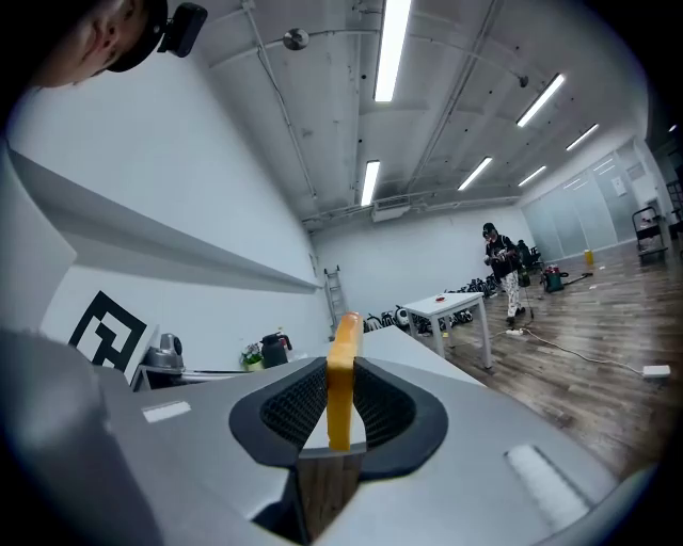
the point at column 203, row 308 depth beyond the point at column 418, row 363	0.1 meters.
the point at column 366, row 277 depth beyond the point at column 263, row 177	2.4 meters.
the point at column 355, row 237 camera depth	4.2 meters.
